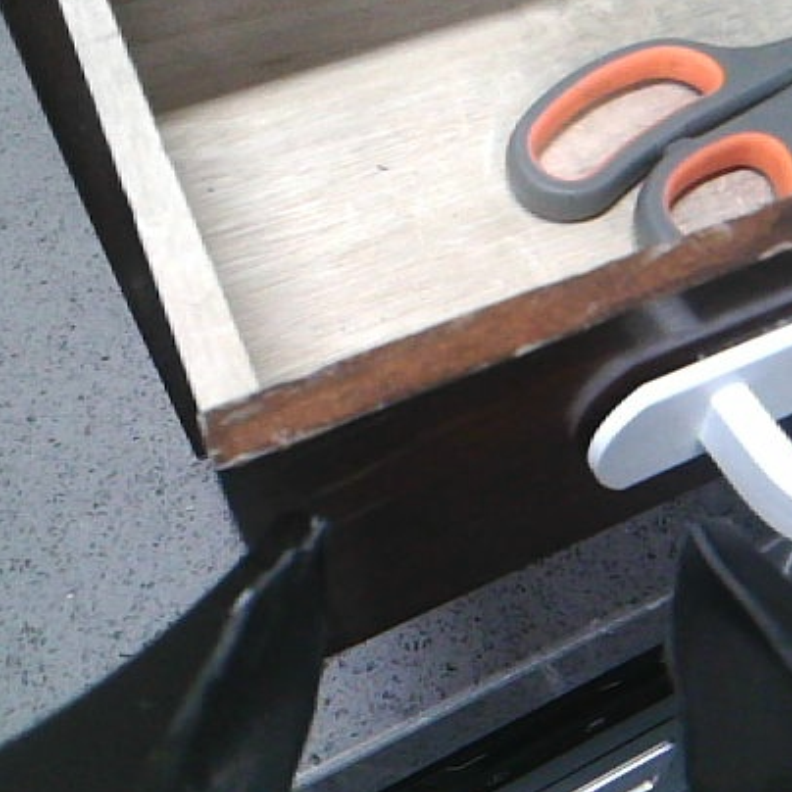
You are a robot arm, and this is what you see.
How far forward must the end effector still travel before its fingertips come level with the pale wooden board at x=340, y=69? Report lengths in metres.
0.197 metres
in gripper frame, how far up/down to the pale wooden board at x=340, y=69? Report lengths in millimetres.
up: 38 millimetres
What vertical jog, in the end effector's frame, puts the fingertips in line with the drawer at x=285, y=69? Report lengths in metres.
up: 0.038 metres
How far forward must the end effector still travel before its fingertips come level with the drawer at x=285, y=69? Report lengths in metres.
0.196 metres
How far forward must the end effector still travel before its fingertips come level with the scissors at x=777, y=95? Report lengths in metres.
0.175 metres
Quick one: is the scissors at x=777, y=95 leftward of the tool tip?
no
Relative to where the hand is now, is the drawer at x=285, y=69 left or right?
left
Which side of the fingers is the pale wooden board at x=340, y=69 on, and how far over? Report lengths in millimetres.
left: 45 millimetres
